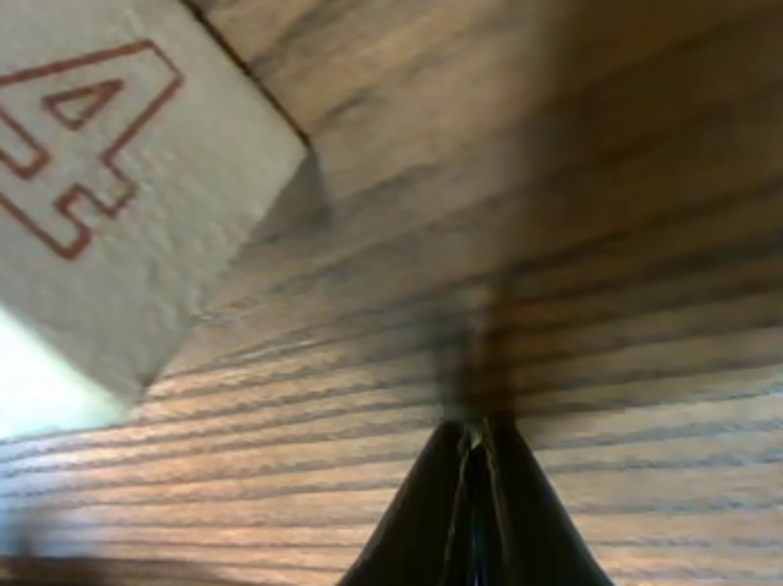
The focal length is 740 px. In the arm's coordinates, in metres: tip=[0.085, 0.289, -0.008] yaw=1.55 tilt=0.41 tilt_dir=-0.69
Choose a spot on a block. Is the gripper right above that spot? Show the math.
Block: at (28, 175)
Spot straight below the gripper: (480, 432)
Gap right in the picture ≈ -0.024 m
Gap up in the picture ≈ 0.059 m
Picture right, in the arm's axes = (cos(yaw), sin(yaw)) = (cos(1.55), sin(1.55)) = (0.021, 1.000)
Picture up, in the arm's axes = (-sin(yaw), cos(yaw)) = (-1.000, 0.021)
Move = gap right × picture right + gap up × picture up = -0.024 × (0.021, 1.000) + 0.059 × (-1.000, 0.021) = (-0.060, -0.023) m
New position = tip + move = (0.085, 0.289) + (-0.060, -0.023) = (0.025, 0.266) m
Distance to move = √((-0.060)² + (-0.023)²) = 0.064 m
Lined up (within 0.02 m)? 0.064 ≥ 0.02, so no
